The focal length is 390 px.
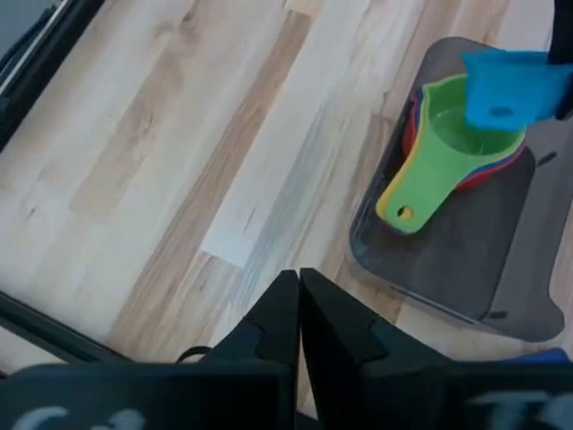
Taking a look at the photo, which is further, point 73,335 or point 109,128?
point 109,128

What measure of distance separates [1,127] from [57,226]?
0.117m

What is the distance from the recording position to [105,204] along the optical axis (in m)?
0.346

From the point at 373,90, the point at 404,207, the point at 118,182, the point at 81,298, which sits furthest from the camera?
the point at 373,90

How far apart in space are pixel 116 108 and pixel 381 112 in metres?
0.259

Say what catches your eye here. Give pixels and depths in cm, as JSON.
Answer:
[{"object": "translucent smoky plastic basket", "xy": [497, 258], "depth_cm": 33.2}]

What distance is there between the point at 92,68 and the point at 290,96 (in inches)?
8.23

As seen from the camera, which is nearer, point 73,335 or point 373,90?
point 73,335

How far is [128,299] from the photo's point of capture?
0.321 metres

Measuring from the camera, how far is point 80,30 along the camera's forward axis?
1.316 feet

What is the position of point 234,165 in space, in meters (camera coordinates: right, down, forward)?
(-0.049, -0.046, 0.358)

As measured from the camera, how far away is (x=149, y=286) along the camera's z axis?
324 millimetres

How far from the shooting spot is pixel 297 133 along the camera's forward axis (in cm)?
36.7

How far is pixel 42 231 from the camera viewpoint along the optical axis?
0.338 meters

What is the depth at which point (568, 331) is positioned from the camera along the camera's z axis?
0.316 meters

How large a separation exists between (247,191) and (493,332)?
23.3 centimetres

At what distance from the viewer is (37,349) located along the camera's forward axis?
0.305m

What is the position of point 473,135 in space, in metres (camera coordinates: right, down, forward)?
(0.139, -0.060, 0.299)
